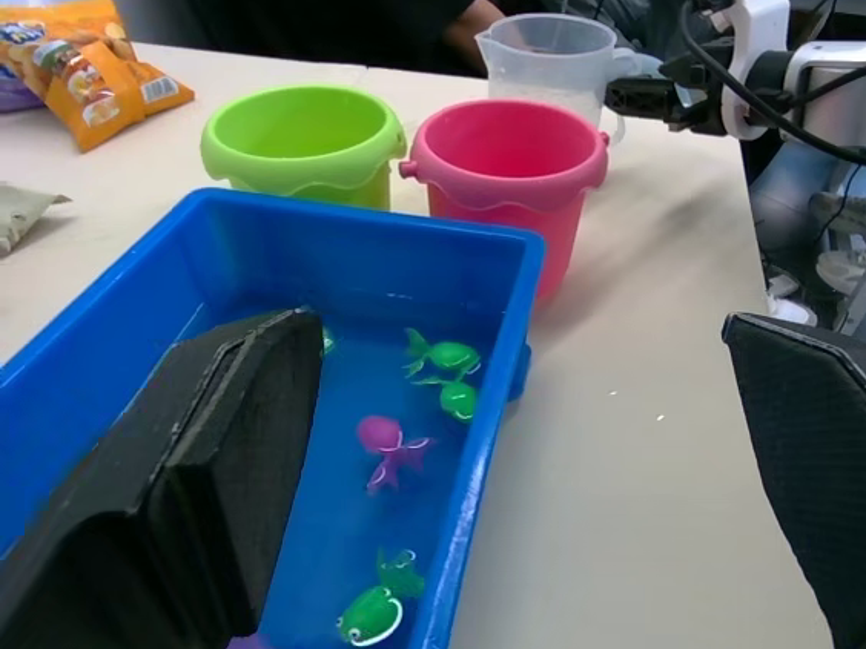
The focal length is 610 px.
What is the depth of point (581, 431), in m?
0.315
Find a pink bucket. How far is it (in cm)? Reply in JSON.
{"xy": [507, 163], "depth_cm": 40.8}
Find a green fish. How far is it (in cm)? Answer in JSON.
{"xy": [373, 616], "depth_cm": 22.2}
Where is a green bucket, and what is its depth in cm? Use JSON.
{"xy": [309, 163], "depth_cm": 32.7}
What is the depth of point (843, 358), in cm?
7.2
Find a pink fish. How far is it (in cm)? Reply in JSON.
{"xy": [380, 433], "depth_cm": 28.2}
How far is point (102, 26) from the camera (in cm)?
56.1
